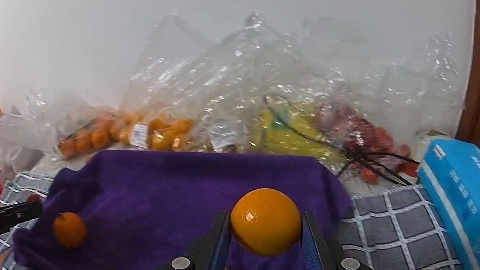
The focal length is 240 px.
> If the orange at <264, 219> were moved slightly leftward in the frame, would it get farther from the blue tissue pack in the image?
yes
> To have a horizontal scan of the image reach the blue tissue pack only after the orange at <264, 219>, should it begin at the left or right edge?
left
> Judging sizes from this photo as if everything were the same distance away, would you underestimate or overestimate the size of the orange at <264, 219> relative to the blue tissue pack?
overestimate
